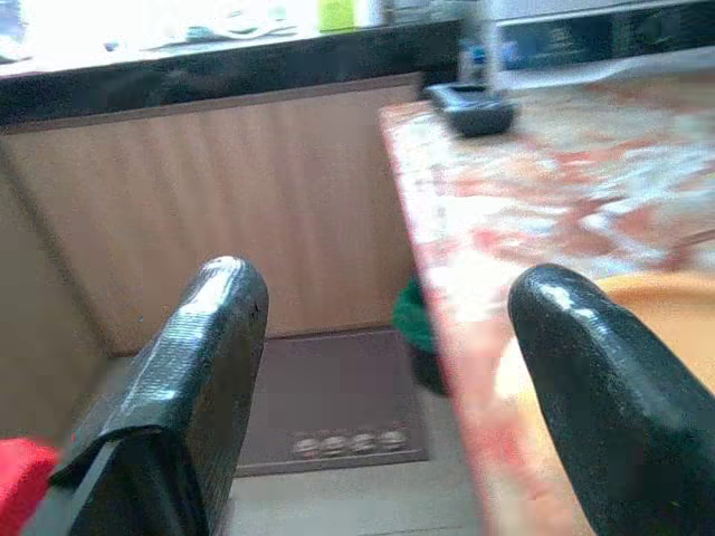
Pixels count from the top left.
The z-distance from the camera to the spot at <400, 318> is one hundred centimetres.
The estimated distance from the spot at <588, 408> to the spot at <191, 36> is one hundred twenty-four centimetres.
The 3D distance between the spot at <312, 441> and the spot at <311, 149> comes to sixty-nine centimetres.
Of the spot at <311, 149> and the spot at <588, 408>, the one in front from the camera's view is the spot at <588, 408>.
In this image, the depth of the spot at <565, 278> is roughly nine centimetres.
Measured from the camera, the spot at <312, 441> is one hundred four centimetres away.
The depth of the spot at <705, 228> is thirty-three centimetres.
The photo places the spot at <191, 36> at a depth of one hundred six centimetres.
